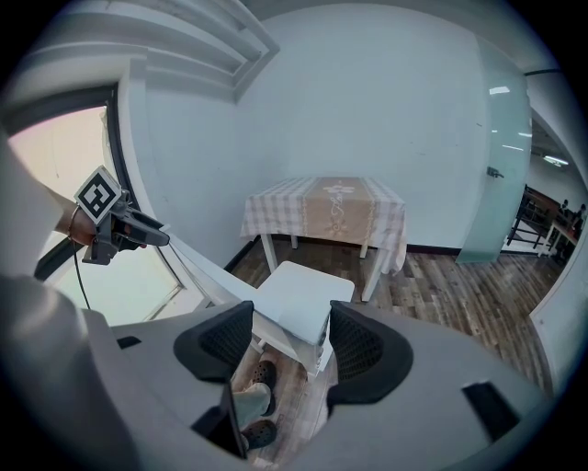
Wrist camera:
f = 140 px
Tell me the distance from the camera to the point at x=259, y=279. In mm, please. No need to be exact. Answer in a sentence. It's about 1173 millimetres away.
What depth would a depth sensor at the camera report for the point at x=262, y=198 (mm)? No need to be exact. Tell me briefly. Approximately 717 millimetres.
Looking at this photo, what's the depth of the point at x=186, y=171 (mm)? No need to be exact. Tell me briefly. Approximately 765 millimetres.
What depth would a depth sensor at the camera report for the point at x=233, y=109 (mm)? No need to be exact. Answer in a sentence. It's roughly 1022 millimetres from the lens.
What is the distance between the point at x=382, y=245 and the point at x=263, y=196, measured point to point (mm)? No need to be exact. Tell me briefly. Best guess: 654 millimetres.
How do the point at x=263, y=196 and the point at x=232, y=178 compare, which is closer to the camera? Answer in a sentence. I'd say the point at x=263, y=196.
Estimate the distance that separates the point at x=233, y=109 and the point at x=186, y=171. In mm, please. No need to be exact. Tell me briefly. Approximately 837 millimetres.
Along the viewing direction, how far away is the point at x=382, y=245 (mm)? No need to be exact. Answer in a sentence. The point at x=382, y=245 sits about 599 millimetres away.
